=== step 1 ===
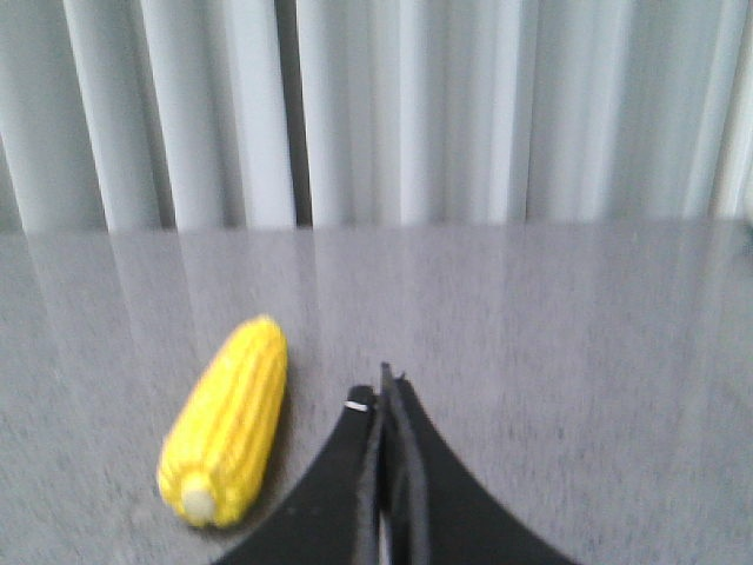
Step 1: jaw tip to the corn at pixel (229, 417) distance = 7.8 inches
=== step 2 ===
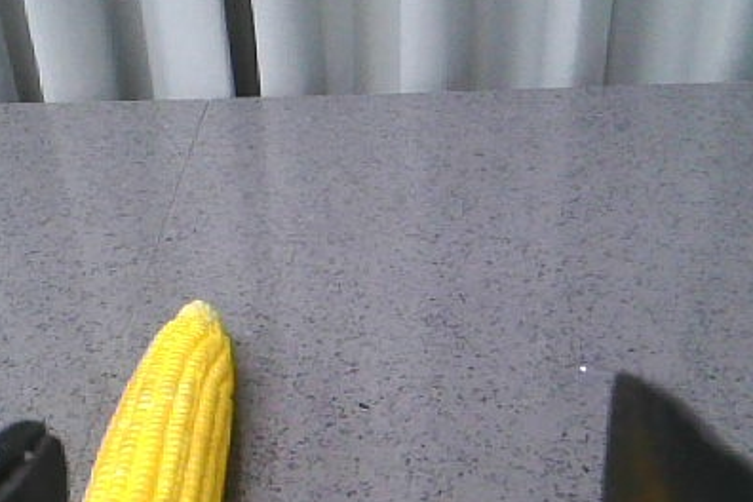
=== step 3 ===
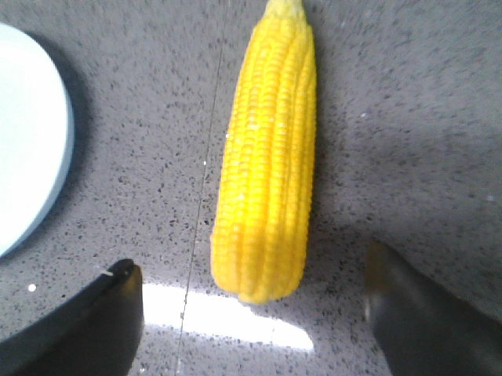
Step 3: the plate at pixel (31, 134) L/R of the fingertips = left
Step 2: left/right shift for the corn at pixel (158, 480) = 2.5 inches left
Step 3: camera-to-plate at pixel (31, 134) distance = 10.7 inches
